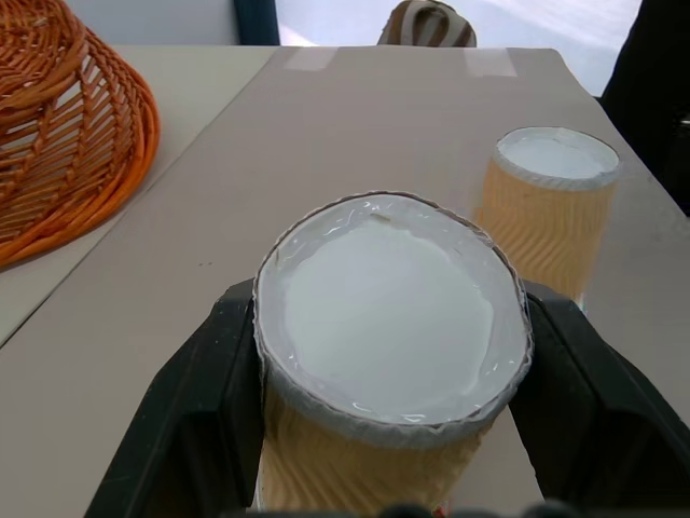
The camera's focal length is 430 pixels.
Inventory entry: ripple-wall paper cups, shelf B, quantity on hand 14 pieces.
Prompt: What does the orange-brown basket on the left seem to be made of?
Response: Woven wicker or rattan

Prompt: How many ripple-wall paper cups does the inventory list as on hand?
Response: The inventory lists 14 pieces on hand.

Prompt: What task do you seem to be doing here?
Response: You seem to be gripping one of the two paper cups on the table.

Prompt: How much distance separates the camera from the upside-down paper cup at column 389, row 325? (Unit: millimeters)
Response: 75 mm

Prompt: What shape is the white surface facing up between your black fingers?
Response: Round, like a disc

